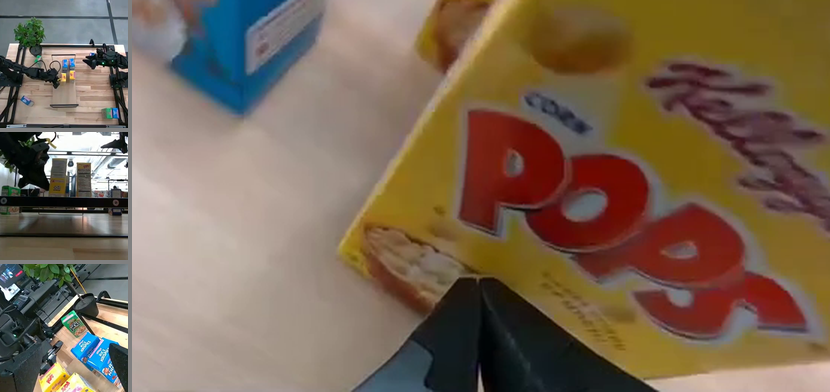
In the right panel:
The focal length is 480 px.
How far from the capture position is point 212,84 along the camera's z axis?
0.13m

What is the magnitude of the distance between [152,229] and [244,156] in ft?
0.11

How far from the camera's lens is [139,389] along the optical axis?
10.7 cm

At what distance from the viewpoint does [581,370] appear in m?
0.07

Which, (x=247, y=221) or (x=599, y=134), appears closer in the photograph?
(x=599, y=134)

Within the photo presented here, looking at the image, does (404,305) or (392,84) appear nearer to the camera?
(404,305)

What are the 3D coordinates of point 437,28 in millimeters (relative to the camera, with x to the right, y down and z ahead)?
(-15, -57, 167)

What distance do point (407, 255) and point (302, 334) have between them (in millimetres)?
41

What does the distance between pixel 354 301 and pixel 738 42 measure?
0.12 meters

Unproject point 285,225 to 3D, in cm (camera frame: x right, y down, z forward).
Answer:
(-5.7, 0.9, 13.7)

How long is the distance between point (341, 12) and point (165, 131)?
0.241ft

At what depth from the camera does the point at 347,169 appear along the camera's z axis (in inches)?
5.95

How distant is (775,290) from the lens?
7.9cm

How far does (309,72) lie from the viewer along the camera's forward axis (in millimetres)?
157

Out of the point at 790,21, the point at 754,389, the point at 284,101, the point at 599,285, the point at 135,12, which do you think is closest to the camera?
the point at 790,21

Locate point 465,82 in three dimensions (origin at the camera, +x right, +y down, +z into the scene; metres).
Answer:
(-0.003, -0.017, 0.072)

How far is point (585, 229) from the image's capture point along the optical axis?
84 millimetres

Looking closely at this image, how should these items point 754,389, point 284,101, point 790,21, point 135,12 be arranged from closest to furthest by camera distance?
point 790,21, point 135,12, point 284,101, point 754,389

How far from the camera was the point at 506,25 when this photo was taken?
6.3 cm

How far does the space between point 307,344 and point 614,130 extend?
0.10 metres

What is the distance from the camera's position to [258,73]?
0.13 metres

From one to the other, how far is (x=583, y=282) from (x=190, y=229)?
103 millimetres

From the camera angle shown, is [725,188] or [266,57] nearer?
[725,188]
